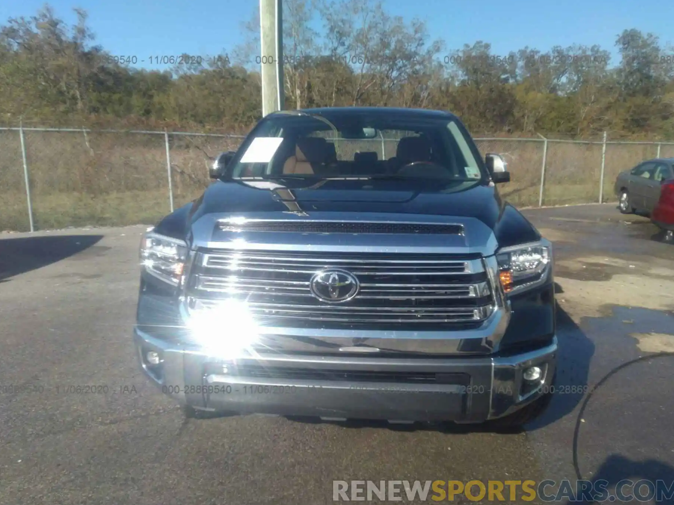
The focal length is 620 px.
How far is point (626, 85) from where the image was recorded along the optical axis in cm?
4616

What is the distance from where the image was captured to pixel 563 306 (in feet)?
22.1

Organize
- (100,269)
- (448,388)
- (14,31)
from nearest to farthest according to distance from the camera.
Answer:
(448,388) < (100,269) < (14,31)

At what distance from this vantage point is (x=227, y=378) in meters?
2.91

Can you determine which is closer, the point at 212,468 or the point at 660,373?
the point at 212,468

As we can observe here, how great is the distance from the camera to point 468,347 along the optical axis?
284cm

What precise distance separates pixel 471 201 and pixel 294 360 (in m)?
1.36

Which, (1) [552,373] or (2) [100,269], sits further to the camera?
(2) [100,269]

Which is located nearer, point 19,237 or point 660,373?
point 660,373

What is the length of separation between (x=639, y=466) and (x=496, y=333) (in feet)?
4.16

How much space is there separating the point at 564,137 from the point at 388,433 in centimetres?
3179

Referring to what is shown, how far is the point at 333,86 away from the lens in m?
26.4

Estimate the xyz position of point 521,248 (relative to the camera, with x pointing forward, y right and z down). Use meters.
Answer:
(3.08, 0.92, -0.02)

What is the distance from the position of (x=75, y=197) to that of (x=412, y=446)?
1371 centimetres

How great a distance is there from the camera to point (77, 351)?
5047mm

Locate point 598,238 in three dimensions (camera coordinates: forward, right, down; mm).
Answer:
(11778, 4984, -257)

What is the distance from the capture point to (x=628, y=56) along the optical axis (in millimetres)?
48381

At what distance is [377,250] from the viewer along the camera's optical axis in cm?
287

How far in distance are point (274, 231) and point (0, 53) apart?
91.9ft

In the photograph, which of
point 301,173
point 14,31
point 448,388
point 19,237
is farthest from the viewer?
point 14,31

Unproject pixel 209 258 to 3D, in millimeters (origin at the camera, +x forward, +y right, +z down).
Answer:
(3001, -614, 30)

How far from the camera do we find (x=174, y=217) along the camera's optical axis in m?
3.57

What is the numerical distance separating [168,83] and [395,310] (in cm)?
3142
